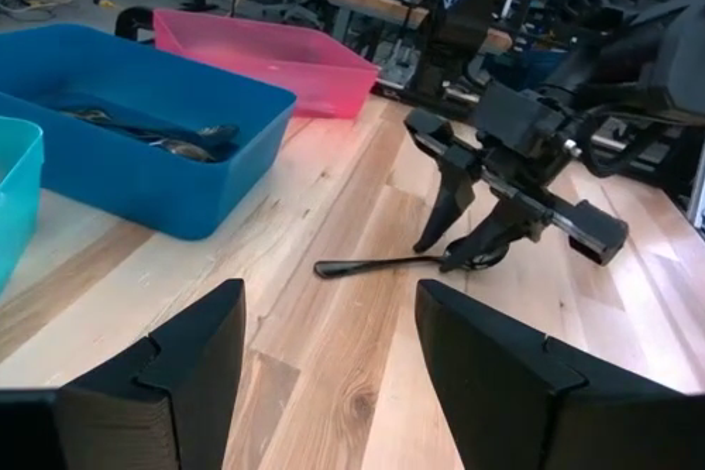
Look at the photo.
I need to center on the spoon seen at column 382, row 264. Shift left or right? Tell me briefly.
My answer: right.

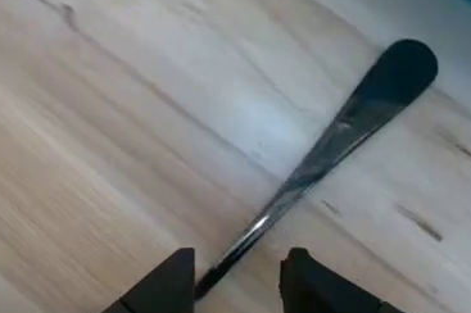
I need to center on the handle seen at column 321, row 155. Shift left or right? Tell me briefly.
My answer: right.

